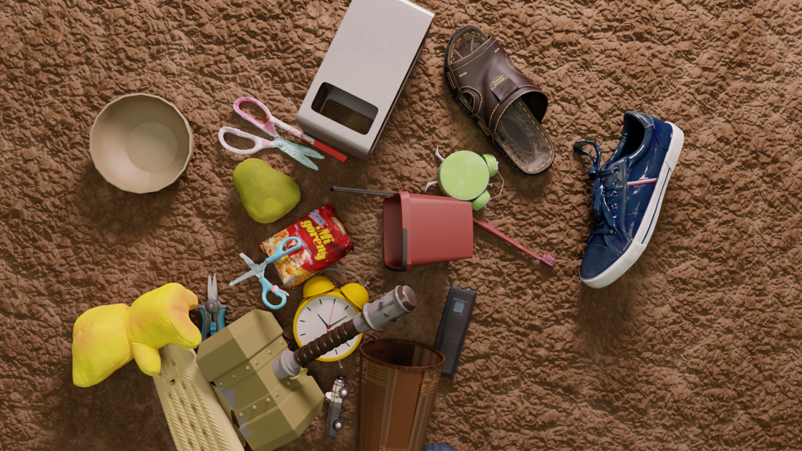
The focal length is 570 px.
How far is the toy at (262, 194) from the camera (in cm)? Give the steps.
Edges: (246, 159), (282, 217)
True span across the line of sight ≈ 10.7 cm
Span in pixels = √((282 − 246)² + (217 − 159)²) = 68 px
Depth = focal length × true span ÷ span in pixels = 570 × 10.7 ÷ 68 = 89.7 cm
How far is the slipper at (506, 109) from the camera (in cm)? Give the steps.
Edges: (449, 40), (554, 159)
True span across the line of sight ≈ 25.2 cm
Span in pixels = √((554 − 449)² + (159 − 40)²) = 159 px
Depth = focal length × true span ÷ span in pixels = 570 × 25.2 ÷ 159 = 90.3 cm
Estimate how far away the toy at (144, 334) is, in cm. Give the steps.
Edges: (72, 372), (200, 330)
True span across the line of sight ≈ 20.0 cm
Span in pixels = √((200 − 72)² + (372 − 330)²) = 135 px
Depth = focal length × true span ÷ span in pixels = 570 × 20.0 ÷ 135 = 84.4 cm
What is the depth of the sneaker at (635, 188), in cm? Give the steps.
Edges: (639, 112), (582, 282)
True span across the line of sight ≈ 28.5 cm
Span in pixels = √((639 − 582)² + (282 − 112)²) = 179 px
Depth = focal length × true span ÷ span in pixels = 570 × 28.5 ÷ 179 = 90.8 cm
